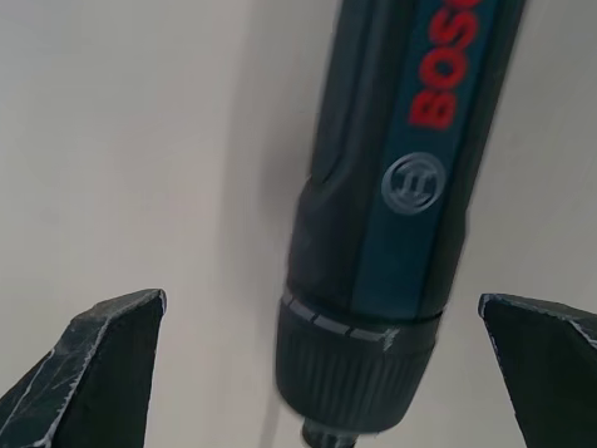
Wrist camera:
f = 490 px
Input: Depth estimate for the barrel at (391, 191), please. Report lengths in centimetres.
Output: ~8.9 centimetres
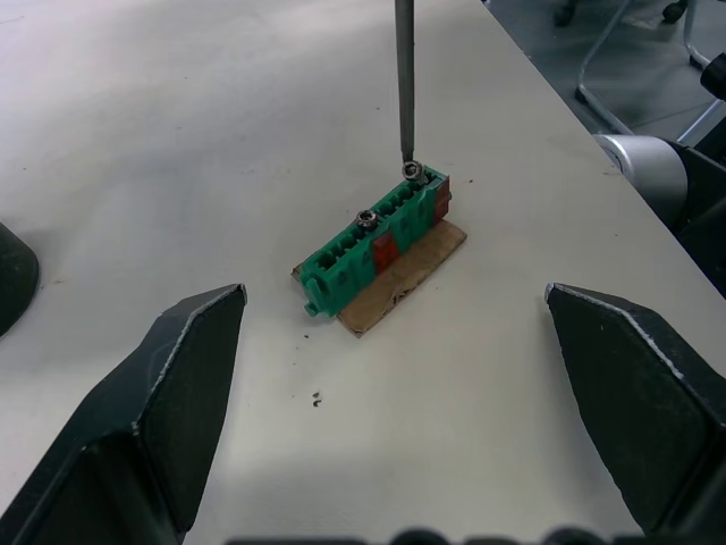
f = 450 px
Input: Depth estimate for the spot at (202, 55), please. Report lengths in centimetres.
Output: ~20.8 centimetres
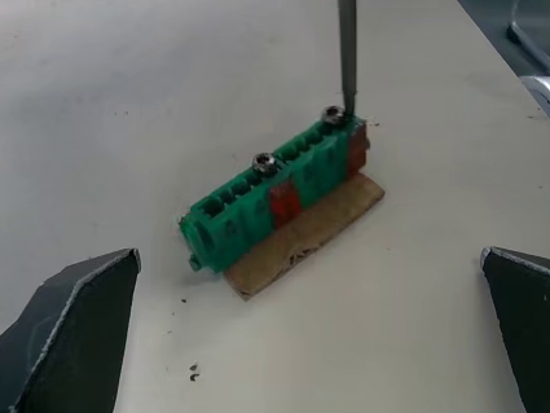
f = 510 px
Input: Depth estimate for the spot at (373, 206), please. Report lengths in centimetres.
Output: ~12.2 centimetres
